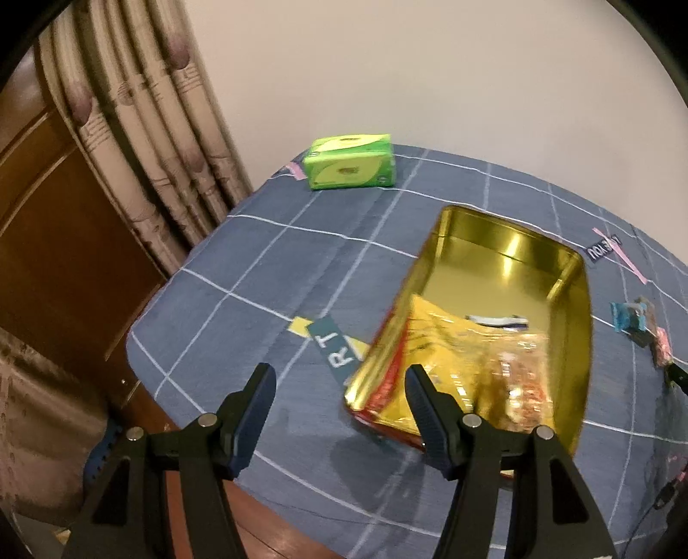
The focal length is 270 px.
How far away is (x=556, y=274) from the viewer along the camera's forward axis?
233mm

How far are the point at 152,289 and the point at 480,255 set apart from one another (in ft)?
3.31

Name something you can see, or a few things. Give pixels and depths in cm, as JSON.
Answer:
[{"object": "curtain", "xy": [142, 128], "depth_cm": 43.4}]

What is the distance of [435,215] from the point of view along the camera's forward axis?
0.32 metres

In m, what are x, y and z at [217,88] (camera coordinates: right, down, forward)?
(-0.360, -0.615, 0.538)

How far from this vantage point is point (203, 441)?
6.2 cm

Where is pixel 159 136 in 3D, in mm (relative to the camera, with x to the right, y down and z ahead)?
(-489, -436, 496)

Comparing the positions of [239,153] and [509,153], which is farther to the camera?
[239,153]

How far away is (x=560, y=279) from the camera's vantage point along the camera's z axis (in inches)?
9.02

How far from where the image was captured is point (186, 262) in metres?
0.35

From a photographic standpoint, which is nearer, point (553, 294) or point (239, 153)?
point (553, 294)

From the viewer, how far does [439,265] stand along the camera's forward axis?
0.27 metres

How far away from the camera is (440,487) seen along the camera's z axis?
5.85 inches

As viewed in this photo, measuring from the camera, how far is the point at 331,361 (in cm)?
22.7

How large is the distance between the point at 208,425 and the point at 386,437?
152 millimetres

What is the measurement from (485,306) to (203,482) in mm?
260

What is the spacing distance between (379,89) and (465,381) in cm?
52.4
